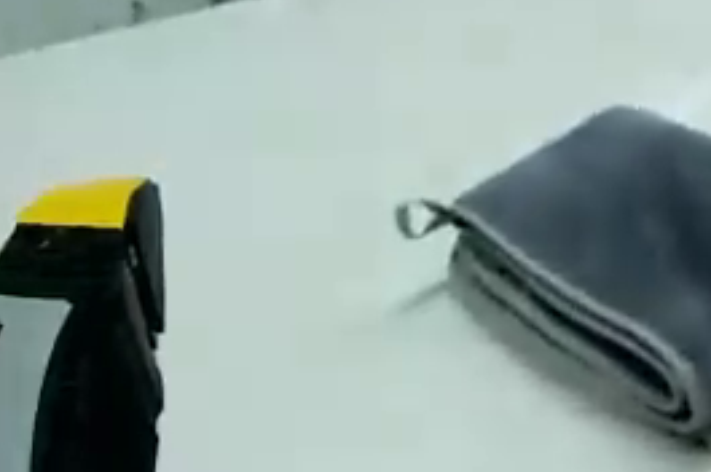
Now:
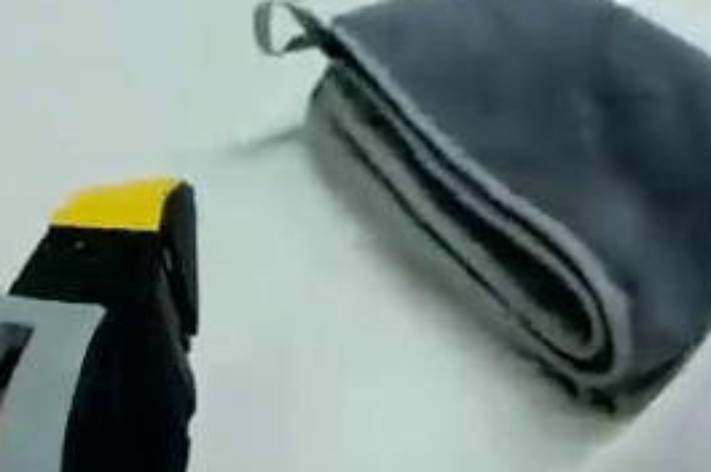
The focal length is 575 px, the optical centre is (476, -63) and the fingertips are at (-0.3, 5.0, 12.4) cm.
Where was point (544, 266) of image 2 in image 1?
[633, 354]
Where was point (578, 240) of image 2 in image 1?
[654, 331]
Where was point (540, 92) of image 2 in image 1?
[621, 221]
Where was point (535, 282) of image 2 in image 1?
[632, 366]
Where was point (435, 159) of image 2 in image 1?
[547, 290]
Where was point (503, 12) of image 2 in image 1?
[586, 163]
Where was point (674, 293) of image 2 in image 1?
out of view
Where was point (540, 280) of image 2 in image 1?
[634, 363]
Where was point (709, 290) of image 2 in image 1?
out of view
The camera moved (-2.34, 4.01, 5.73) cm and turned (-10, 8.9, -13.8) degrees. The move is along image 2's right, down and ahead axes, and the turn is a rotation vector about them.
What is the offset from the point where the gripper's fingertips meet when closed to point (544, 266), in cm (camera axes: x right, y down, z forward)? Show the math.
In image 1: (633, 354)
Lens distortion: too large to triangulate
Depth by eye ≈ 15.5 cm
Right of the camera ≈ 2.1 cm
Down from the camera ≈ 10.1 cm
Offset = (right, down, depth) − fingertips = (2.1, 10.1, 15.5) − (-0.3, 5.0, 12.4) = (2.4, 5.1, 3.1) cm
Between the fingers? no
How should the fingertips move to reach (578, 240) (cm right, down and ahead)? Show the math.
In image 1: (654, 331)
Lens distortion: too large to triangulate
Depth by eye ≈ 15.3 cm
Right of the camera ≈ 3.0 cm
Down from the camera ≈ 9.0 cm
Offset = (right, down, depth) − fingertips = (3.0, 9.0, 15.3) − (-0.3, 5.0, 12.4) = (3.3, 4.0, 2.9) cm
Between the fingers? no
